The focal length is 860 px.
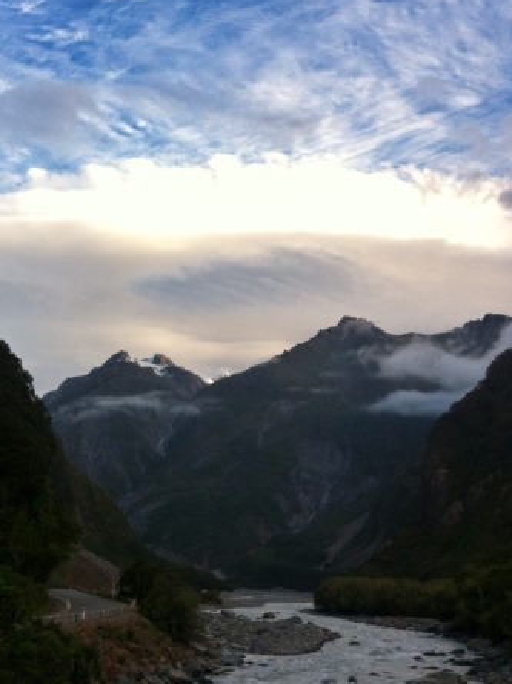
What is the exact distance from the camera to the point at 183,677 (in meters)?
51.6

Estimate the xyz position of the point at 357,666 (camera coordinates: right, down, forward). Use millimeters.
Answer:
(8090, 25917, 66540)

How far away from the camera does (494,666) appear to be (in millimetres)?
64099

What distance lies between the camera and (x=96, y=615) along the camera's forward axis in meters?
54.3

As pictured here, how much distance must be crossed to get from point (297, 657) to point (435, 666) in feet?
39.9

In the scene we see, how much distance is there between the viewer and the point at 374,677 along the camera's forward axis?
5997 centimetres

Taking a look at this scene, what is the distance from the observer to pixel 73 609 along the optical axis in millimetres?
60380

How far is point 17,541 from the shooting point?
5324 cm

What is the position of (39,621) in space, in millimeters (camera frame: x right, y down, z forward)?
(-7678, 9927, 30002)

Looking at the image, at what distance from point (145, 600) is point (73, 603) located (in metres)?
5.69

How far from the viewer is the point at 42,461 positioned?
6405 cm

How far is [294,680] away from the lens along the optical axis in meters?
57.3

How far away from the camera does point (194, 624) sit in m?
68.0

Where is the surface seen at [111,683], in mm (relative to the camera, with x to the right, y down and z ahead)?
(-7457, 17610, 43328)

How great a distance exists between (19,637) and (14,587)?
2.79 metres

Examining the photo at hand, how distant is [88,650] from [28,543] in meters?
20.3
